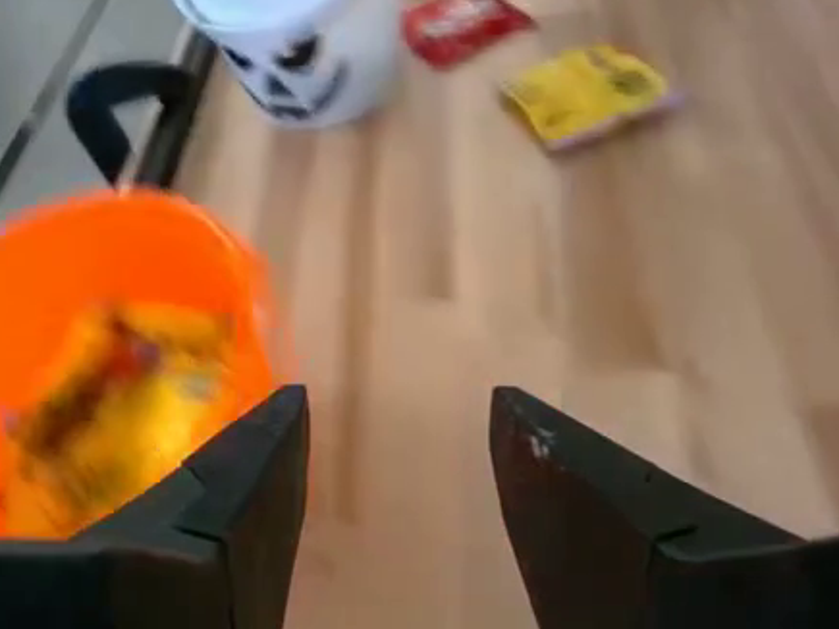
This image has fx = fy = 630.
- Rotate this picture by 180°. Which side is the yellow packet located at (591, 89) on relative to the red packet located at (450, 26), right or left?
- Left.
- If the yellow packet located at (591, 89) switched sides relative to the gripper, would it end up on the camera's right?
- No.
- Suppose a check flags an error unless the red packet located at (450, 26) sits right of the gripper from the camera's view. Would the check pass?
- Yes.
